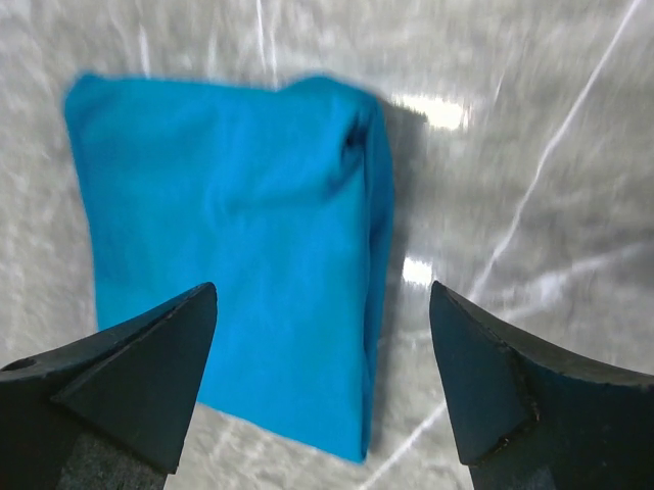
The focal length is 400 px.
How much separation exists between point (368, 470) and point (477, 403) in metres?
0.204

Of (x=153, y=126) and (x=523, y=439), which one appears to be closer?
(x=523, y=439)

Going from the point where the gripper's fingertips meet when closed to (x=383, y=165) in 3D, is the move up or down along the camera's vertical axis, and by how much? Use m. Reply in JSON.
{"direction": "up", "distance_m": 0.055}

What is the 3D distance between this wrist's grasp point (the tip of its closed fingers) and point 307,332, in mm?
85

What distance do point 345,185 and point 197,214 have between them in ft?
0.352

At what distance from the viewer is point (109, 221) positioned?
28.3 centimetres

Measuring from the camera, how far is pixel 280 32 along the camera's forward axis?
0.218 m

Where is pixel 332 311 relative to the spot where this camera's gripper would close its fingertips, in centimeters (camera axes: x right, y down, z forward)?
(0.4, 1.8, 6.5)

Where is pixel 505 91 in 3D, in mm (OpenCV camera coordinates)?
(74, -66, 174)

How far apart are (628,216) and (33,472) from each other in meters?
0.202

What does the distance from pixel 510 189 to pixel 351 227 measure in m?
0.075

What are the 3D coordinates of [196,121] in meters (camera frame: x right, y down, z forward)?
(-0.077, -0.067, 0.221)

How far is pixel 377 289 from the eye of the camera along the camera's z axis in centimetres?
21.3

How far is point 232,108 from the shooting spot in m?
0.206

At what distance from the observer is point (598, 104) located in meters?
0.159

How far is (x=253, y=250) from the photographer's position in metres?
0.233

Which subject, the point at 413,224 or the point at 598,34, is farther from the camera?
the point at 413,224

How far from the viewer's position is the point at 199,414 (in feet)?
1.121

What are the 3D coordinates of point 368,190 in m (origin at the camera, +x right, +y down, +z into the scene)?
(0.015, -0.024, 0.185)

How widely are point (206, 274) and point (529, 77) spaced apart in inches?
8.16

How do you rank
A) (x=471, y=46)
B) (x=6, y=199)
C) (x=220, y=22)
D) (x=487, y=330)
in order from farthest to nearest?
(x=6, y=199), (x=220, y=22), (x=471, y=46), (x=487, y=330)

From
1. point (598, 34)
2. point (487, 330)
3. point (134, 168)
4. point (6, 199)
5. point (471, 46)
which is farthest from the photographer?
point (6, 199)

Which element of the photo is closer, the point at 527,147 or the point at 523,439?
the point at 523,439

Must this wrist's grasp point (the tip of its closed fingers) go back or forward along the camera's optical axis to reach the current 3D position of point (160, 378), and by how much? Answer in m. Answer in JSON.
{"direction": "back", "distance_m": 0.048}

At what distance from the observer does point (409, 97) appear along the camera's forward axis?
19.4cm

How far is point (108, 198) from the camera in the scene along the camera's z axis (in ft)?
0.910

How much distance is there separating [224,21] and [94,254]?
0.192 meters
